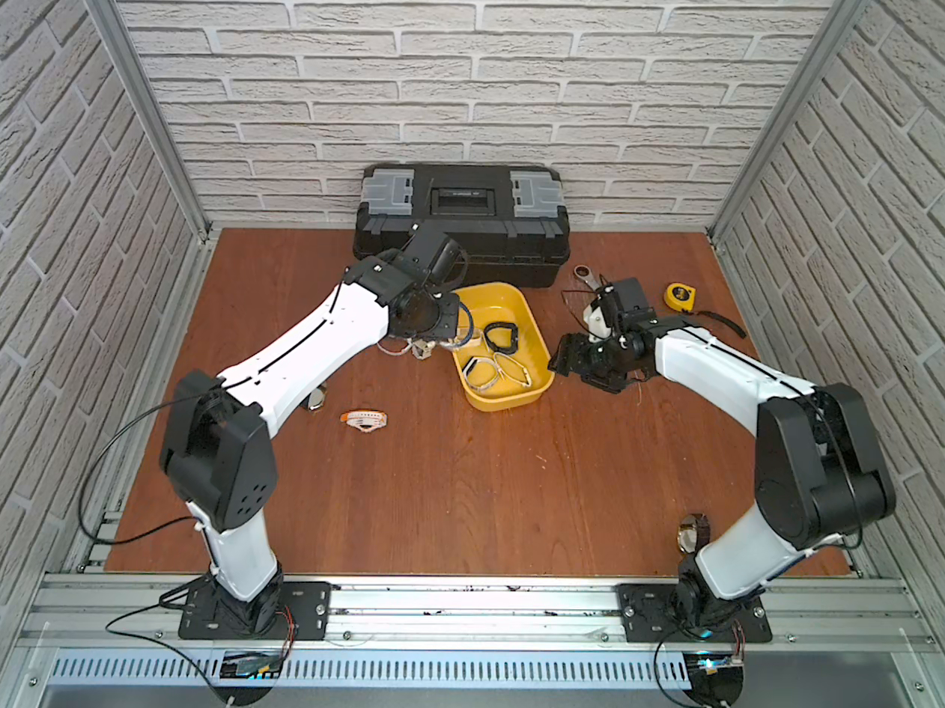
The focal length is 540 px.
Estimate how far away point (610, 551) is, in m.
0.82
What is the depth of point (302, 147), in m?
1.11
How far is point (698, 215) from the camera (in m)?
1.25
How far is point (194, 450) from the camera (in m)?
0.49
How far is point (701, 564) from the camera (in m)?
0.66
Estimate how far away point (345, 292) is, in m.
0.58
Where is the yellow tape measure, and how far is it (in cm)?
(682, 298), 108.5 cm
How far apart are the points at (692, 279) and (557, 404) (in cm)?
44.3
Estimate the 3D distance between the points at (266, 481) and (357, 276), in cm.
22.7
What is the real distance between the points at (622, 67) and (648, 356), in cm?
57.1
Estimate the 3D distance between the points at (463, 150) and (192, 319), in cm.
64.7
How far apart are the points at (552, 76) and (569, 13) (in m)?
0.11
